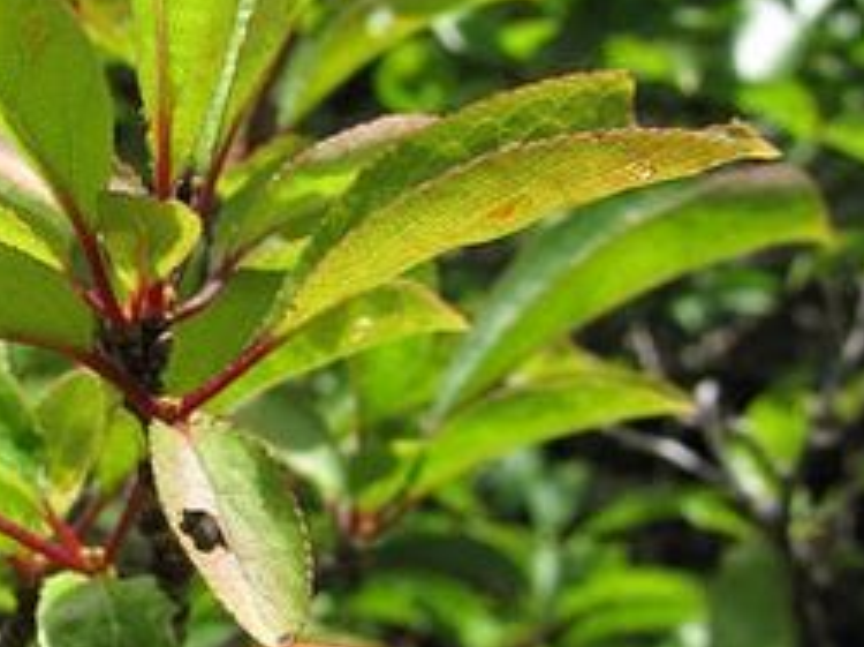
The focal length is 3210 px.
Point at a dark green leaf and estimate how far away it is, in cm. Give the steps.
Location: (485, 198)
Opposite edges: (292, 271), (751, 129)
Size in pixels = √((751 - 292)² + (271 - 129)²) = 480 px
True size ≈ 2.8 cm
Distance = focal length · true size / size in pixels = 3210 · 2.8 / 480 = 18.7 cm
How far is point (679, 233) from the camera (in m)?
0.24
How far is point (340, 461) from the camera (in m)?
0.26
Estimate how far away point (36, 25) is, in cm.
19.3
